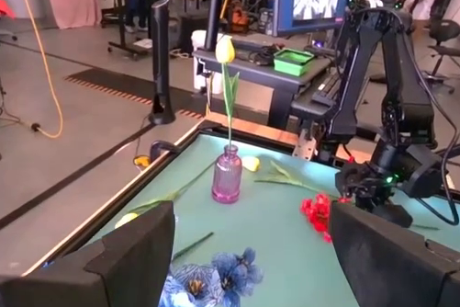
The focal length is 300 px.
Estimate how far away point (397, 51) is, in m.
0.524
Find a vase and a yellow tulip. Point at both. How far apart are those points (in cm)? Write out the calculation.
Vase: at (228, 164), depth ≈ 62.2 cm
Yellow tulip: at (223, 50), depth ≈ 55.4 cm
Difference across the image ≈ 21.3 cm
Depth difference = 62.2 - 55.4 = 6.8 cm
Straight-line distance = √(difference across the image² + depth difference²) = √(21.3² + 6.8²) = 22.4 cm
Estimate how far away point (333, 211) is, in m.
0.104
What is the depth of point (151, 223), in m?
0.083
